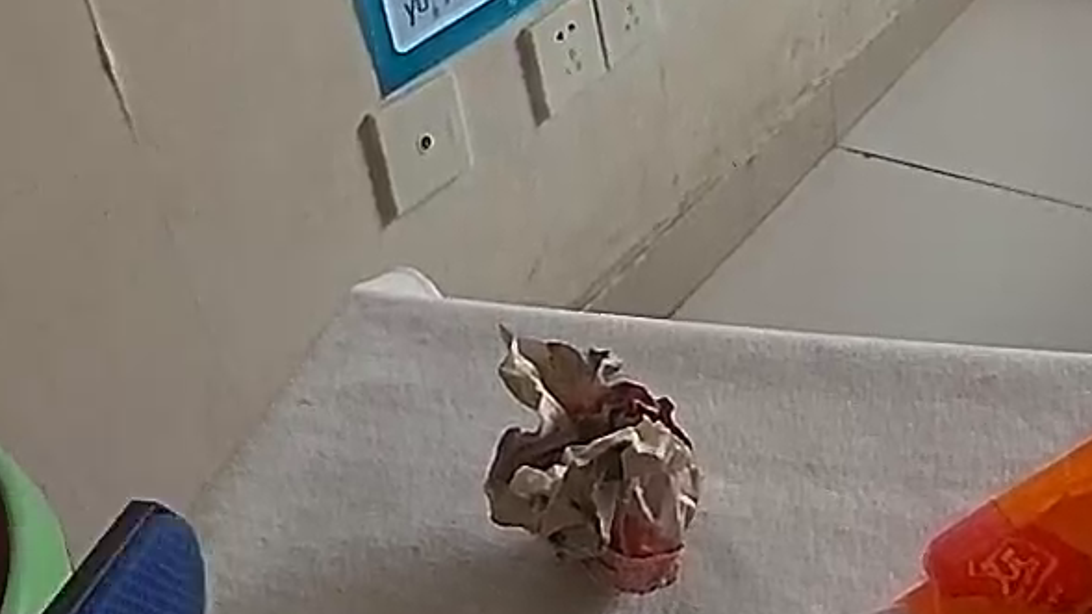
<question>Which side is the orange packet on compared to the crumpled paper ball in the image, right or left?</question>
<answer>right</answer>
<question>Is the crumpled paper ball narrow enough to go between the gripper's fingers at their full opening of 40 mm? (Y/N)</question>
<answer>N</answer>
